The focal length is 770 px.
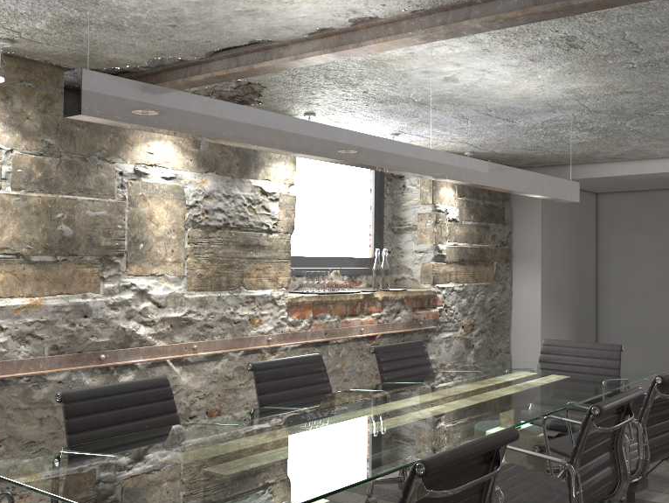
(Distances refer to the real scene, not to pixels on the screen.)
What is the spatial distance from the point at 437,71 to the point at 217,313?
177cm

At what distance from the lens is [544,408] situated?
3072 millimetres

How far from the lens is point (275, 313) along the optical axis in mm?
4605

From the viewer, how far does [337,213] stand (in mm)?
5692

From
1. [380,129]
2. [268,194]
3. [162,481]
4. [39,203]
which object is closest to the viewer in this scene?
[162,481]

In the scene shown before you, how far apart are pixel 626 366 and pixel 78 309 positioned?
590 centimetres

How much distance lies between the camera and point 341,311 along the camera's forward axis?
5075 mm

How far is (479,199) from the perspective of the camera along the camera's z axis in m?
6.56

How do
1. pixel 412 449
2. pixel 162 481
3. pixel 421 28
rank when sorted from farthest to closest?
pixel 421 28, pixel 412 449, pixel 162 481

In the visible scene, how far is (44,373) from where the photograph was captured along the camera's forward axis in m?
3.39

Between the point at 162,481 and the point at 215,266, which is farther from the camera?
the point at 215,266

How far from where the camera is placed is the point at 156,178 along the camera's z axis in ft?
12.9

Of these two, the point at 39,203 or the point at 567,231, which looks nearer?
the point at 39,203

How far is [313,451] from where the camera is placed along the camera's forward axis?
2349 mm

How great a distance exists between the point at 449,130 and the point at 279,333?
5.73ft

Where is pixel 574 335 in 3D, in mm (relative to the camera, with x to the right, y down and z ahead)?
(2323, 812, 7460)

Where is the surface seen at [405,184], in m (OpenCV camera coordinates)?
(0.57, -0.54, 6.16)

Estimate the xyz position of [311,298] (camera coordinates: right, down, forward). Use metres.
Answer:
(-0.14, 0.29, 4.83)

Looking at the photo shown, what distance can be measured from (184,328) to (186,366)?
206mm

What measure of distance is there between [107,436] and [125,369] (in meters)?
1.13

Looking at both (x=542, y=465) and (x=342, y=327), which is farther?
(x=342, y=327)

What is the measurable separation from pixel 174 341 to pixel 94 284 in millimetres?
567

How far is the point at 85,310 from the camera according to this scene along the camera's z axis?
11.9 ft
